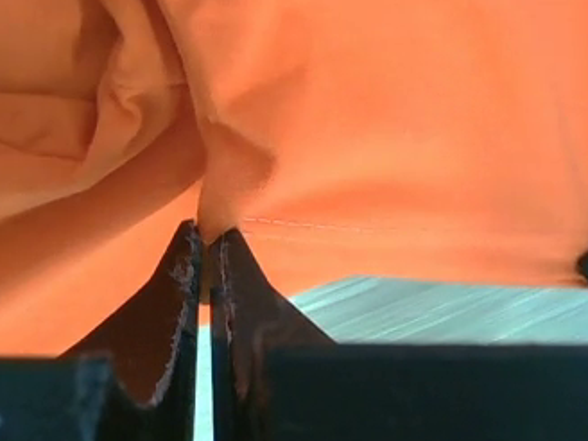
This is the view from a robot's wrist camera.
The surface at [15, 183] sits 14 centimeters from the camera.
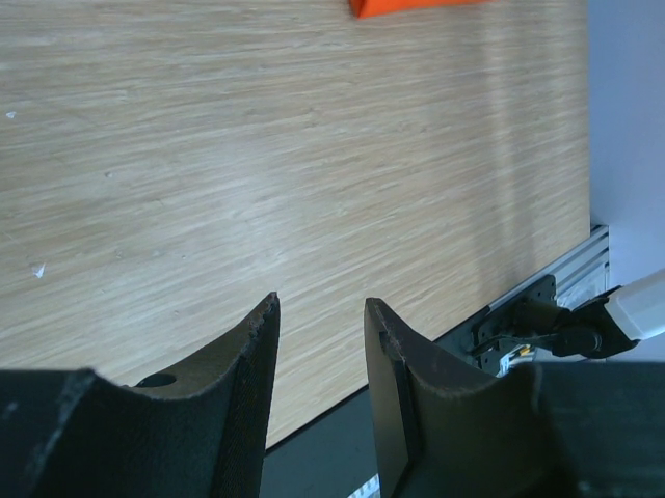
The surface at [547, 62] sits 56 centimeters from the camera.
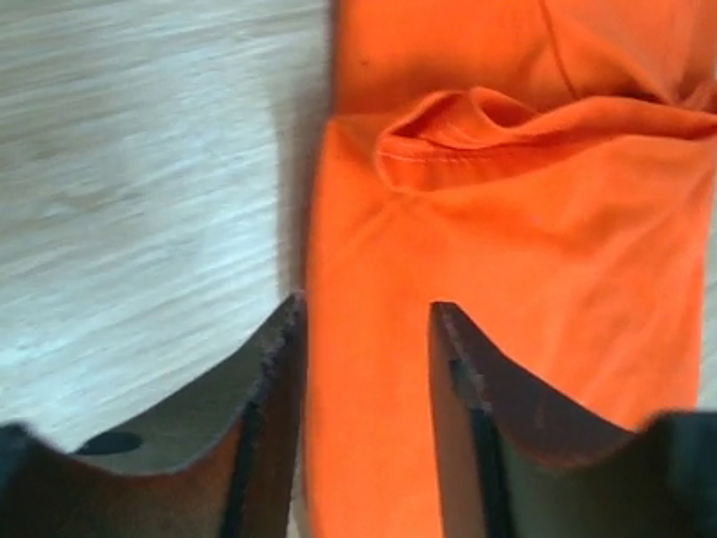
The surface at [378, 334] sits 24 centimeters from the camera.
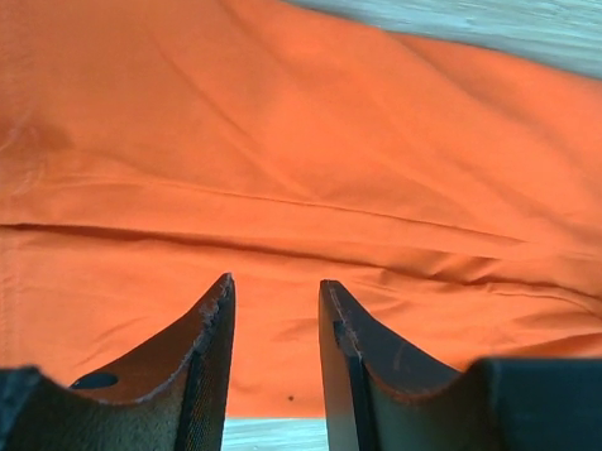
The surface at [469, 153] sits 26 centimeters from the camera.
